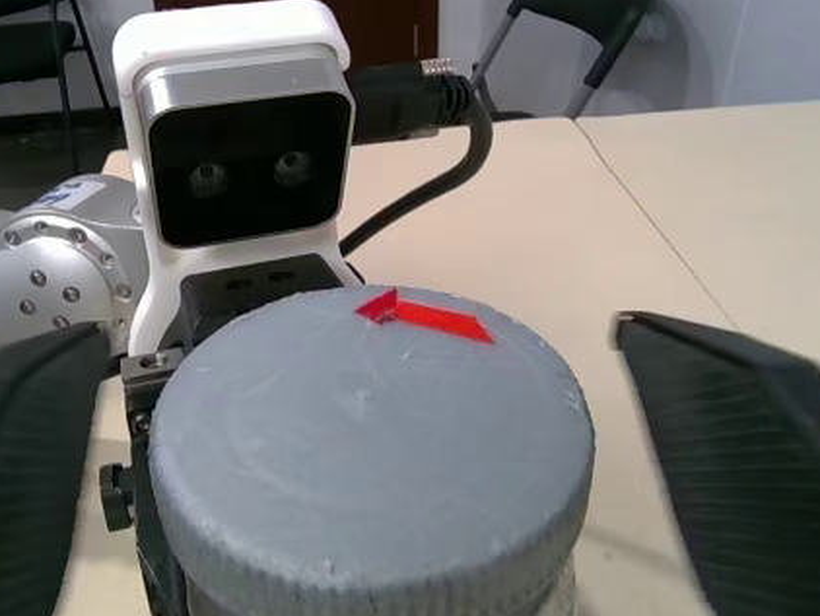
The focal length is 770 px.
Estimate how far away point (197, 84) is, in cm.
14.0
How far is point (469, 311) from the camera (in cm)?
9.3
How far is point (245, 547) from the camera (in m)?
0.071
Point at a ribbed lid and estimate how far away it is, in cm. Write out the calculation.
Location: (370, 484)
Edge pixels: (152, 468), (591, 468)
Size in the image = 591 − 152 = 439 px
Physical size ≈ 4.4 cm
Depth = focal length × physical size ÷ size in the image = 770 × 4.4 ÷ 439 = 7.7 cm
